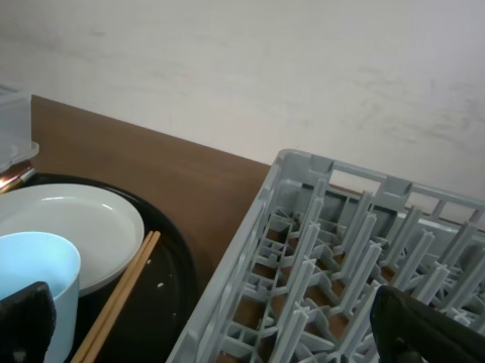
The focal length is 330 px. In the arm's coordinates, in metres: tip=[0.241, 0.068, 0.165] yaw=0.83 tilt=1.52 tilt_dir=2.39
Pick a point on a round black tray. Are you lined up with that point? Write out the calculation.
Round black tray: pixel (163, 298)
Where the gripper would land if lowered vertically: below the picture
Gap right in the picture ≈ -0.018 m
Gap up in the picture ≈ 0.157 m
Picture right, in the arm's axes = (cos(yaw), sin(yaw)) = (cos(0.83), sin(0.83)) = (0.675, 0.738)
Picture up, in the arm's axes = (-sin(yaw), cos(yaw)) = (-0.738, 0.675)
Move = gap right × picture right + gap up × picture up = -0.018 × (0.675, 0.738) + 0.157 × (-0.738, 0.675) = (-0.128, 0.093) m
New position = tip + move = (0.241, 0.068) + (-0.128, 0.093) = (0.113, 0.161) m
Distance to move = √((-0.128)² + 0.093²) = 0.158 m
Lined up (within 0.02 m)? 0.158 ≥ 0.02, so no
